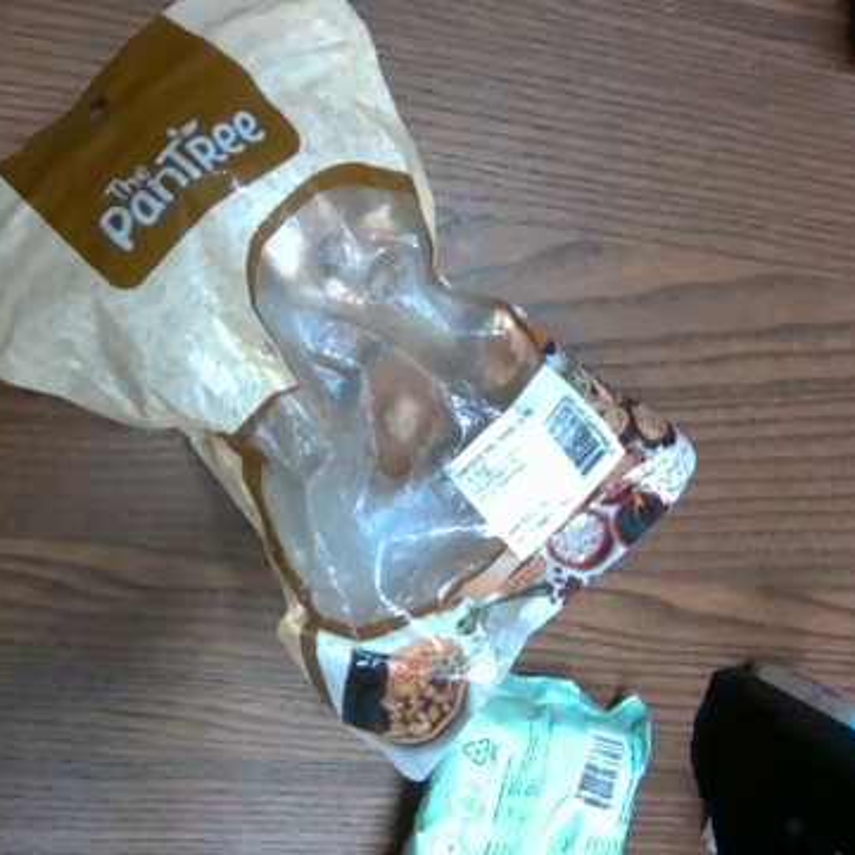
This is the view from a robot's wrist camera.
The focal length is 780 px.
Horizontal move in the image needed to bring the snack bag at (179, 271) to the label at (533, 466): right.
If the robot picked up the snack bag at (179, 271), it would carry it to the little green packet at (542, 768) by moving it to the right in the frame.
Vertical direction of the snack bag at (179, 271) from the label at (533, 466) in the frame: up
